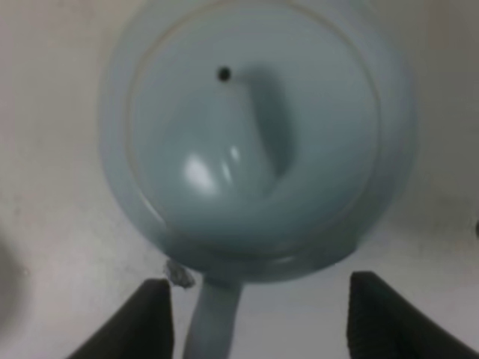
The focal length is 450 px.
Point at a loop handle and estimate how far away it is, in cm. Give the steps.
Pixel: (215, 322)
Opposite edges: (192, 317), (234, 325)
Size in the image = √((234 − 192)² + (325 − 317)²) = 43 px
Physical size ≈ 1.6 cm
Depth = focal length × physical size / size in the image = 450 × 1.6 / 43 = 16.7 cm
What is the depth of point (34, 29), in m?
0.16
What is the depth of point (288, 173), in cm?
15.8
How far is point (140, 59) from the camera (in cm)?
15.8
